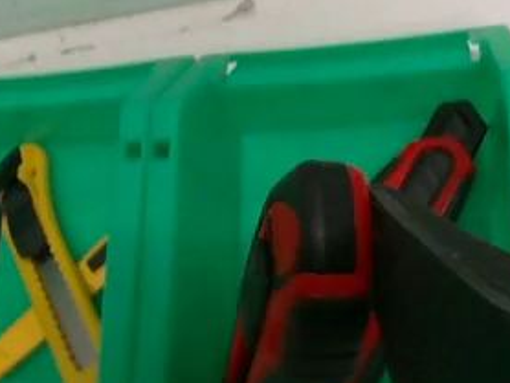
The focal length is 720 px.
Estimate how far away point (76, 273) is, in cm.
29.5
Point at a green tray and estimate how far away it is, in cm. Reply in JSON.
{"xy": [167, 153], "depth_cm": 25.0}
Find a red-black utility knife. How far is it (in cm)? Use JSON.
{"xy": [307, 339], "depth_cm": 12.8}
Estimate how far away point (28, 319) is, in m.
0.302
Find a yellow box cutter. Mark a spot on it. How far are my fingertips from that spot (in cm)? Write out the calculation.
Where the fingertips would meet: pixel (177, 202), depth ≈ 14.9 cm
Yellow box cutter: pixel (54, 281), depth ≈ 29.5 cm
Ahead = object depth − fingertip depth = 29.5 − 14.9 = 14.6 cm
Right of the fingertips ≈ -5.2 cm
Down from the fingertips ≈ 5.5 cm
Total distance = √(ahead² + right² + down²) = √(14.6² + (-5.2)² + 5.5²) = 16.4 cm
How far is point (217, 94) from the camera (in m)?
0.285
